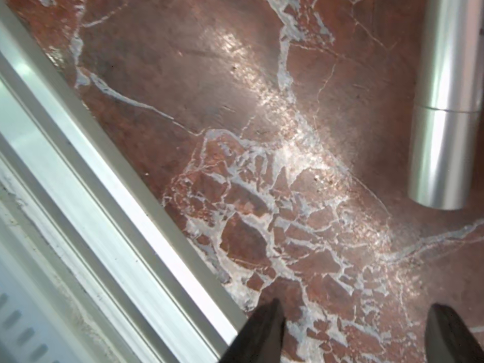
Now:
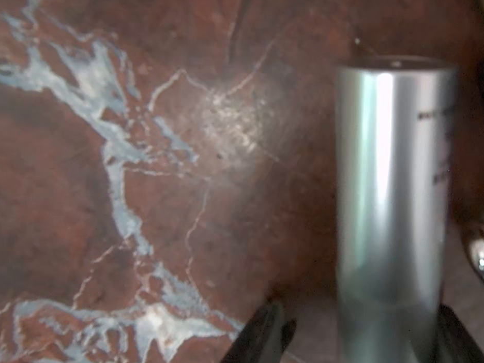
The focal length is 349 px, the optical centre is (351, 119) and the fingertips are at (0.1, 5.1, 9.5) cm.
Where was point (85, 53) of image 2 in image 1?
out of view
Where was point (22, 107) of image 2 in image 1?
[243, 1]
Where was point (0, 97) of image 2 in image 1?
out of view
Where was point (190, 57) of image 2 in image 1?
out of view
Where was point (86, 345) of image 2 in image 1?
[241, 165]
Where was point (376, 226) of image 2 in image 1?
[442, 61]
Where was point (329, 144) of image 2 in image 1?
[415, 31]
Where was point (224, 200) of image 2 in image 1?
[345, 70]
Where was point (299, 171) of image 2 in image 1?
[394, 53]
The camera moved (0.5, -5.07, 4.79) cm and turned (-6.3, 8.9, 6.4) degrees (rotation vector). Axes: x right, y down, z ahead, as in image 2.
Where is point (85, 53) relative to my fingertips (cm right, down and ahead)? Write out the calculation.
Match in image 1: out of view, so can't triangulate
Estimated depth ≈ 7.7 cm
Right of the camera = (x − centre x) × depth ÷ focal length = (85 − 351) × 7.7 ÷ 349 = -5.9 cm
Down from the camera = (y − centre y) × depth ÷ focal length = (53 − 119) × 7.7 ÷ 349 = -1.5 cm
Offset = (right, down, depth) − fingertips = (-5.9, -1.5, 7.7) − (0.1, 5.1, 9.5) = (-6.0, -6.6, -1.8) cm
Between the fingers? no
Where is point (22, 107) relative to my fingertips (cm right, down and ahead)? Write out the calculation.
Match in image 1: (243, 1)
Lens distortion: small, but non-square pixels can throw off triangulation
Estimated depth ≈ 8.0 cm
Right of the camera = (x − centre x) × depth ÷ focal length = (22 − 351) × 8.0 ÷ 349 = -7.5 cm
Down from the camera = (y − centre y) × depth ÷ focal length = (107 − 119) × 8.0 ÷ 349 = -0.3 cm
Offset = (right, down, depth) − fingertips = (-7.5, -0.3, 8.0) − (0.1, 5.1, 9.5) = (-7.6, -5.4, -1.5) cm
Between the fingers? no
